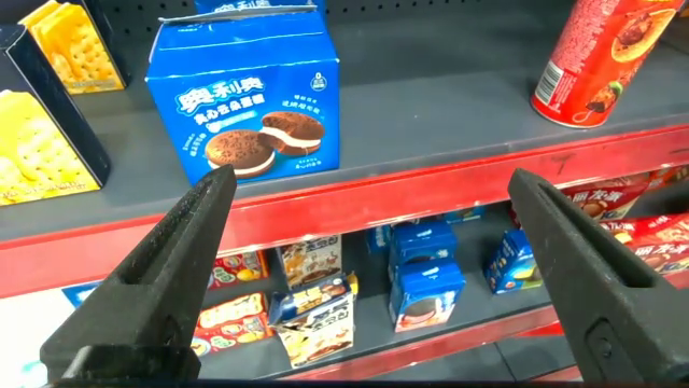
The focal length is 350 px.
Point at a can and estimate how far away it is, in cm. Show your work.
Position in the image: (616, 27)
Opposite edges: (565, 27), (635, 72)
Apparent size = sqrt((635 - 565)**2 + (72 - 27)**2) = 83 px
Physical size ~ 6.3 cm
Distance = focal length * physical size / apparent size = 350 * 6.3 / 83 = 26.6 cm
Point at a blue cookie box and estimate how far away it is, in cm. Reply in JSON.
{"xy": [424, 240], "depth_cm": 53.8}
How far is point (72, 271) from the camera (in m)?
0.24
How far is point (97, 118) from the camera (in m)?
0.30
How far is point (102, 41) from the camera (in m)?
0.31
